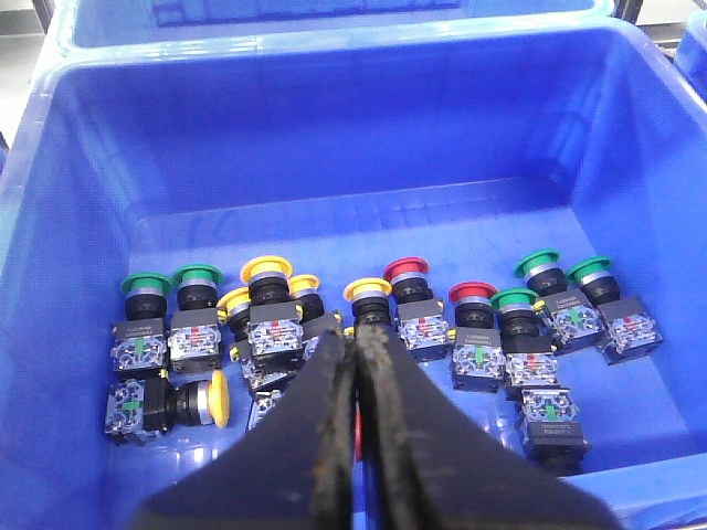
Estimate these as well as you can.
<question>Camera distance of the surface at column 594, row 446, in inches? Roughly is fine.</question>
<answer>15</answer>
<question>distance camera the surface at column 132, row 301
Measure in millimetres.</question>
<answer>403</answer>
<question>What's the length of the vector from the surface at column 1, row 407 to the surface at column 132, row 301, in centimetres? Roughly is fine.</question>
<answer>16</answer>
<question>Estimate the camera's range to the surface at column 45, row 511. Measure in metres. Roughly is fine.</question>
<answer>0.27</answer>
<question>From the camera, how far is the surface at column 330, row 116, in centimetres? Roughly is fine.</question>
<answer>43</answer>
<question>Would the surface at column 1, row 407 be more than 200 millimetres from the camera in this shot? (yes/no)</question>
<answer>Yes.</answer>
